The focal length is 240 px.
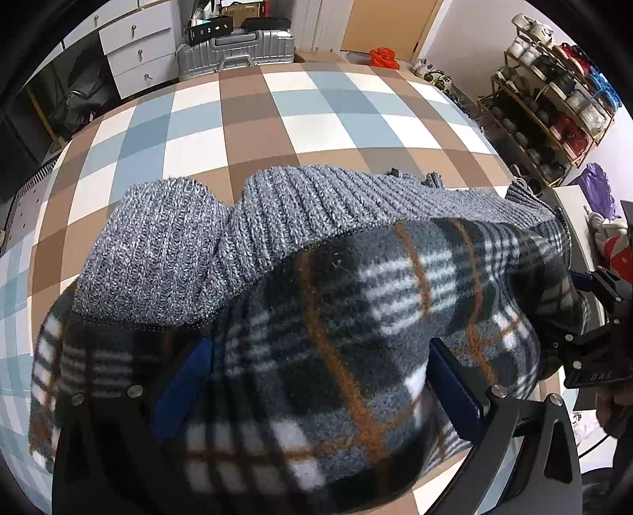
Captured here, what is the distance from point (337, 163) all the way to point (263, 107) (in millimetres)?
97

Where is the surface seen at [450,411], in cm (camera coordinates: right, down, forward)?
(5.1, 5.3, 7.2)

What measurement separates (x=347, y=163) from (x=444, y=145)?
13.0 cm

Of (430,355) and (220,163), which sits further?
(220,163)

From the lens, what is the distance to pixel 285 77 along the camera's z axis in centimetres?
21.3

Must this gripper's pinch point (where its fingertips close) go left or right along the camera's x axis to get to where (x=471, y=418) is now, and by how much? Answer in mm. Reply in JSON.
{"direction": "right", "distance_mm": 51}

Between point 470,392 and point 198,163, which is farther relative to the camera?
point 198,163

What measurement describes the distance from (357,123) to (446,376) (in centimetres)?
21.3

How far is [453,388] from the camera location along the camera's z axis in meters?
0.072

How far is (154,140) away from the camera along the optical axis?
15.6 centimetres

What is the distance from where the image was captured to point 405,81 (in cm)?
25.4

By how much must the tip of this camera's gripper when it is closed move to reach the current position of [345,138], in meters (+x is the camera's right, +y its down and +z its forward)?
(0.025, -0.147, 0.053)

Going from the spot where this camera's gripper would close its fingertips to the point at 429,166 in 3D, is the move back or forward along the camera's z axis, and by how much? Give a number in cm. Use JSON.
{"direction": "forward", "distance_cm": 6.0}

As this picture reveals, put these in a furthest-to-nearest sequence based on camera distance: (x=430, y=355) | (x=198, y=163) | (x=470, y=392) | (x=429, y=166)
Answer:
(x=429, y=166) > (x=198, y=163) > (x=430, y=355) > (x=470, y=392)

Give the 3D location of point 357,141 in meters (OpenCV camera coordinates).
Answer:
(0.035, -0.111, 0.185)

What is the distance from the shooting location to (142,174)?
0.463ft

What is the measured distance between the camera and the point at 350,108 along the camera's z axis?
0.204 meters

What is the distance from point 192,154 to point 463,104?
1432 millimetres

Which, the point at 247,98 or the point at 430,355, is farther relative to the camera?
the point at 247,98

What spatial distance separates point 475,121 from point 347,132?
1305 millimetres

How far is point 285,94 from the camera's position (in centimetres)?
19.9

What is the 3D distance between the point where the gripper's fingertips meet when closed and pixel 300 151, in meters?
0.132

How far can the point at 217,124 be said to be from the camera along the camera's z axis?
17.0 cm

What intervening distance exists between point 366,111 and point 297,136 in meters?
0.090

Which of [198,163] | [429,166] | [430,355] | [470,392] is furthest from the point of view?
[429,166]

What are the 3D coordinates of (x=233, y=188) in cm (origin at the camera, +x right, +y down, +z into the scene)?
(-5.4, -5.5, 14.8)

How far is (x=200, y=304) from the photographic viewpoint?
0.321 feet
